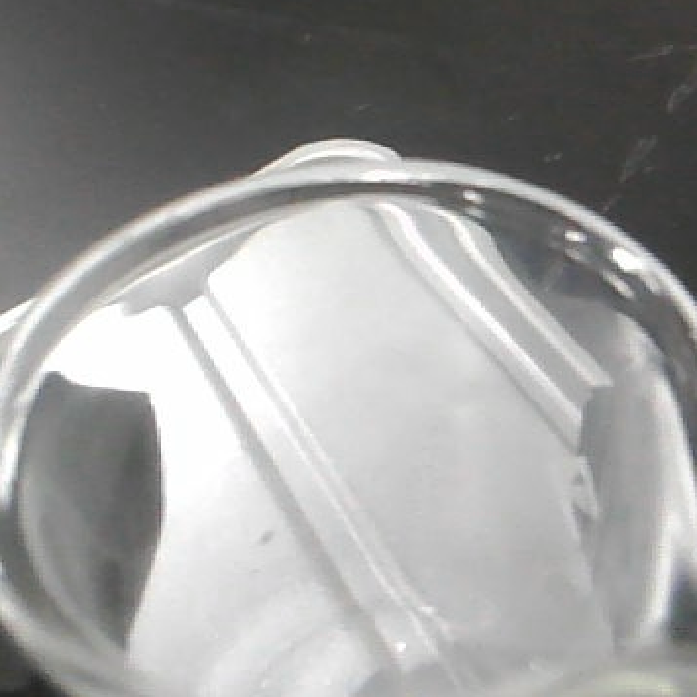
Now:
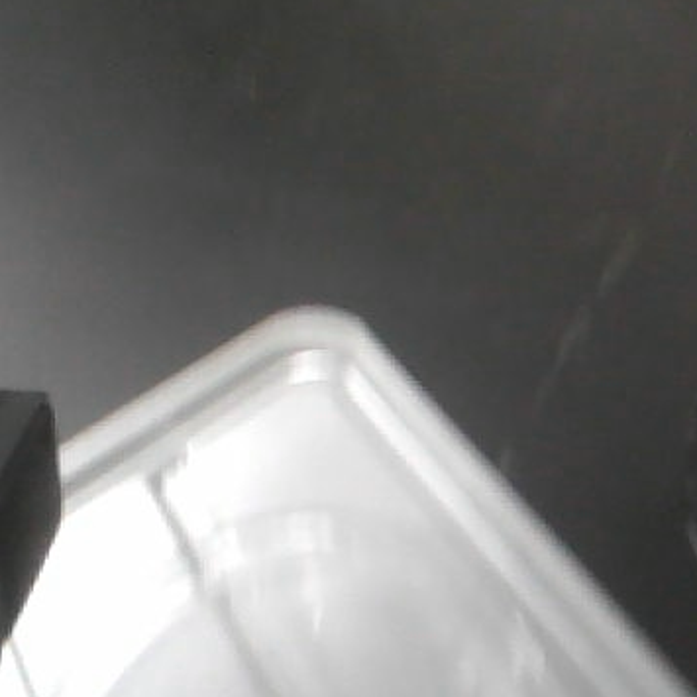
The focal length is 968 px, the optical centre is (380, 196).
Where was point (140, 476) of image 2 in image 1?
[155, 304]
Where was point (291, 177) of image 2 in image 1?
[321, 10]
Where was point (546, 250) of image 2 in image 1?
[606, 75]
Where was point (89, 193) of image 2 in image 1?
[103, 31]
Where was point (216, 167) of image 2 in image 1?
[240, 3]
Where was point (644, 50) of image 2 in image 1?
out of view
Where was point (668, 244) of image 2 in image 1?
out of view
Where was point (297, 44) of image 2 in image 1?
out of view
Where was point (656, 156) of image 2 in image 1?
out of view
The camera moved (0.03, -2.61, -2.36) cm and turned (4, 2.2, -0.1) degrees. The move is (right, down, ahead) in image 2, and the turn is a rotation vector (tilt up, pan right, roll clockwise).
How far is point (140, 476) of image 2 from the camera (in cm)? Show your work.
Match in image 1: (155, 304)
Lens distortion: small
Corrected for the turn = (155, 304) rotated by (-4, -2.2, 0.1) degrees = (113, 374)
Shift in y = 374 - 476 = -102 px
Pixels from centre = 374 - 196 = 178 px
Depth = (focal length * move down - pixels from centre * move ahead) / shift = (968 * (-2.61) - 178 * (-2.36)) / (-102) = (-2526.48 - (-420.08)) / (-102) = -2106.4 / (-102) = 20.7 cm
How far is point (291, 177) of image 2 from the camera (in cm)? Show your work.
Match in image 1: (321, 10)
Lens distortion: small
Corrected for the turn = (321, 10) rotated by (-4, -2.2, 0.1) degrees = (285, 79)
Shift in y = 79 - 177 = -98 px
Pixels from centre = 79 - 196 = -117 px
Depth = (focal length * move down - pixels from centre * move ahead) / shift = (968 * (-2.61) - (-117) * (-2.36)) / (-98) = (-2526.48 - 276.12) / (-98) = -2802.6 / (-98) = 28.6 cm
